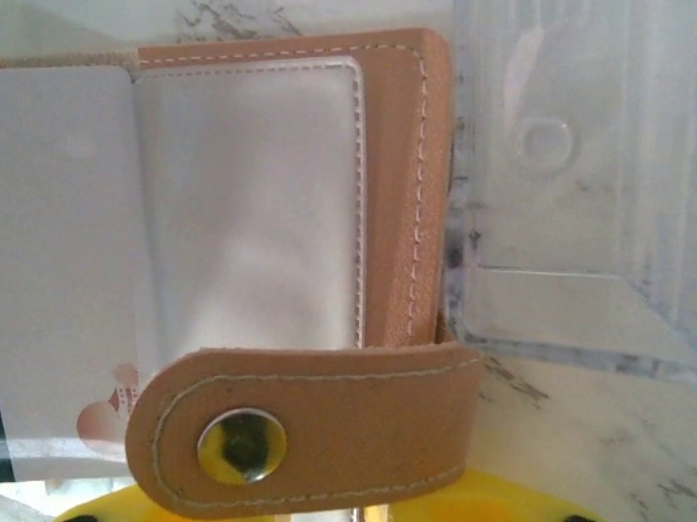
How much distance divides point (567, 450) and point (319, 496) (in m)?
0.040

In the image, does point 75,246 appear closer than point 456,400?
No

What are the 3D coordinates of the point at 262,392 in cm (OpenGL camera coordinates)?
(-1.0, -1.5, -5.9)

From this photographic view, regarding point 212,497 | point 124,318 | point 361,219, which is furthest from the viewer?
point 124,318

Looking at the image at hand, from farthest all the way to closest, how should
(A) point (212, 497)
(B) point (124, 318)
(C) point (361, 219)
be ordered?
(B) point (124, 318), (C) point (361, 219), (A) point (212, 497)

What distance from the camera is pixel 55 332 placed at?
104mm

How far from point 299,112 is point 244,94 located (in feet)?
0.036

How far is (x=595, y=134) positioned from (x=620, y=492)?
52 millimetres

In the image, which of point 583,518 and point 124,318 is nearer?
point 583,518

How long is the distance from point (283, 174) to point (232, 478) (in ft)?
0.153

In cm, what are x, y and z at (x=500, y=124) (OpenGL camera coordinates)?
(2.1, 1.9, -7.5)

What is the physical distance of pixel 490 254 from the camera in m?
0.079

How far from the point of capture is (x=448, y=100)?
0.076 meters

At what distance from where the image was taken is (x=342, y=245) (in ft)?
0.274

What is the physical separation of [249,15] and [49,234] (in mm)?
57

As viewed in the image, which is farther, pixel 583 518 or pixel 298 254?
pixel 298 254

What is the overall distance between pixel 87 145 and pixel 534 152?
0.078 meters

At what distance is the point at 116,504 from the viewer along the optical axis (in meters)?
0.066

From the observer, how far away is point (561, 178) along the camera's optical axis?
7.3 cm

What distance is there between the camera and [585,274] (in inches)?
2.91

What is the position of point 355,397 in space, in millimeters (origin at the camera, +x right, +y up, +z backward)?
(1, -16, -63)

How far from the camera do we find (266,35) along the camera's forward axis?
0.285ft

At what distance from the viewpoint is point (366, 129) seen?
79 mm
